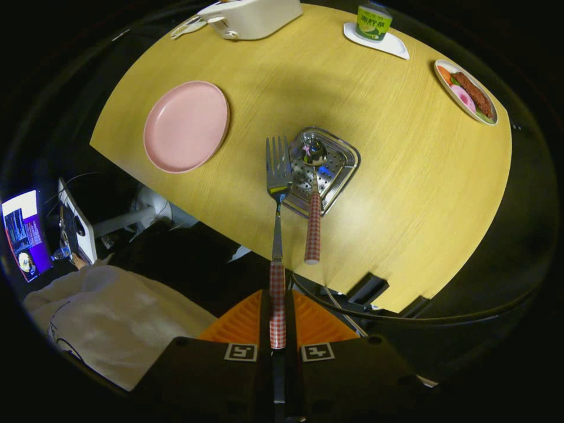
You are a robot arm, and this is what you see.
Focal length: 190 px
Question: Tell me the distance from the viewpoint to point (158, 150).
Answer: around 319 mm

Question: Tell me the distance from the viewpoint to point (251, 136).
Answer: around 293 mm

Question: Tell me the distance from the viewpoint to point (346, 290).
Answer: around 337 mm

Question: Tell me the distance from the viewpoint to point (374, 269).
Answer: around 315 mm

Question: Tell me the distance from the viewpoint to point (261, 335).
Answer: around 76 mm

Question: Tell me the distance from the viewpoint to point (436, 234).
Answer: around 275 mm

